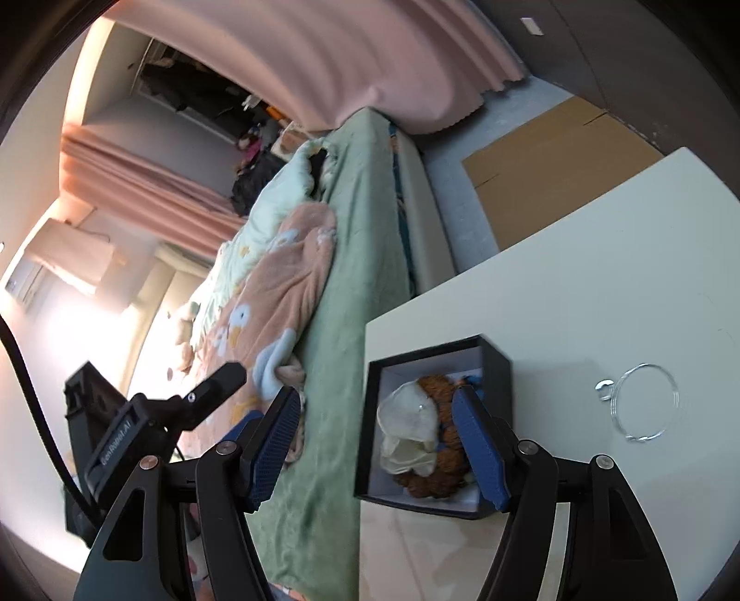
### distance from camera to the table near 578,277? Reply in plain English.
The table near 578,277 sits 18.1 cm from the camera.

### How far away from the viewer does the spot at 544,110 sit? Reply in plain English.
The estimated depth of the spot at 544,110 from the camera is 80.9 cm.

### what is distance of the spot at 583,253 to the camera
Reply in plain English.
The depth of the spot at 583,253 is 18.3 cm.

### How much is the distance from the spot at 583,253 to the table near 578,277? Reply in plain English.
From the spot at 583,253 to the table near 578,277 it is 2.4 cm.

### Which of these is closer to the viewer: the spot at 539,233 or the spot at 249,191? Reply in plain English.
Between the spot at 539,233 and the spot at 249,191, the one more in the foreground is the spot at 539,233.

### How far away does the spot at 348,366 sit from the point where this was shot? Reply in plain English.
From the lens, the spot at 348,366 is about 35.8 cm away.

